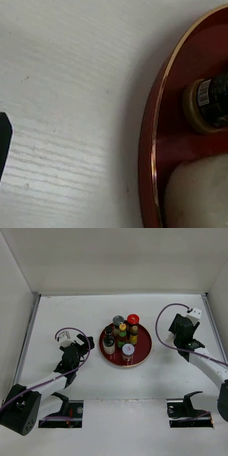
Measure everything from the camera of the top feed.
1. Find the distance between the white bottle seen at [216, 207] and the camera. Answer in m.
About 0.233 meters from the camera.
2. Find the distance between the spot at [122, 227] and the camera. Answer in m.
About 0.253 meters from the camera.
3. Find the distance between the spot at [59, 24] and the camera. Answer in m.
About 0.258 meters from the camera.
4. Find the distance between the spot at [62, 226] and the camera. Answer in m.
About 0.232 meters from the camera.
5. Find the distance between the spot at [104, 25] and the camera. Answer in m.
About 0.278 meters from the camera.
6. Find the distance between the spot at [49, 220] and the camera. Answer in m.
About 0.229 meters from the camera.
